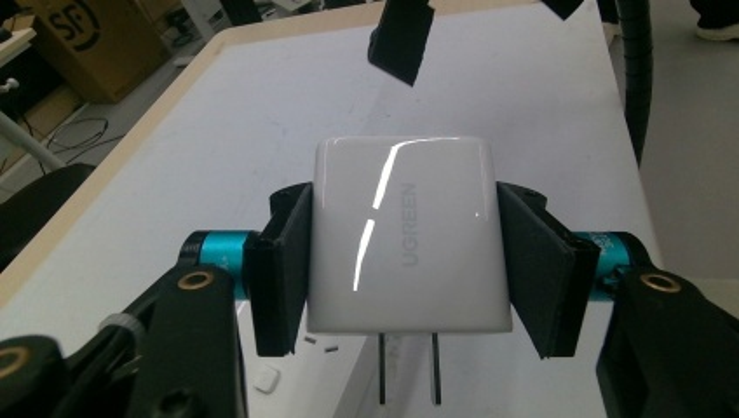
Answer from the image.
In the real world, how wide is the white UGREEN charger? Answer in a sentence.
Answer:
For the white UGREEN charger, the width is 50 mm.
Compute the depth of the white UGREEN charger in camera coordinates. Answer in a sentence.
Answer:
In camera coordinates, the white UGREEN charger has a depth of 97 mm.
